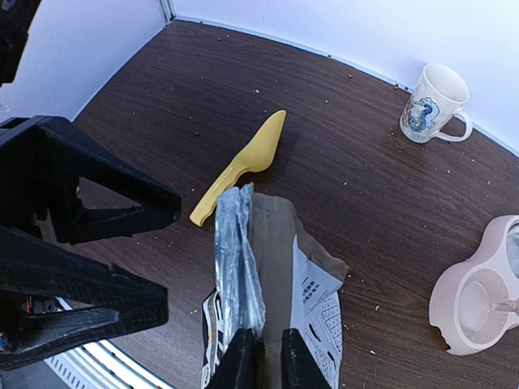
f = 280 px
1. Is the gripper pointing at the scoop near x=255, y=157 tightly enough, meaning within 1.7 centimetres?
no
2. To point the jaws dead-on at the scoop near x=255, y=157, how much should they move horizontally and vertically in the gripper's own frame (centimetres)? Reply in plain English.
Move 1.6 centimetres to the left and 3.0 centimetres down.
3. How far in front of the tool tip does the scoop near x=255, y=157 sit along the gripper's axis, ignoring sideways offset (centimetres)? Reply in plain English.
About 33.5 centimetres, forward only.
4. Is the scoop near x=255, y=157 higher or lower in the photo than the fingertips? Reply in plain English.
In the photo, the scoop near x=255, y=157 appears higher than the fingertips.
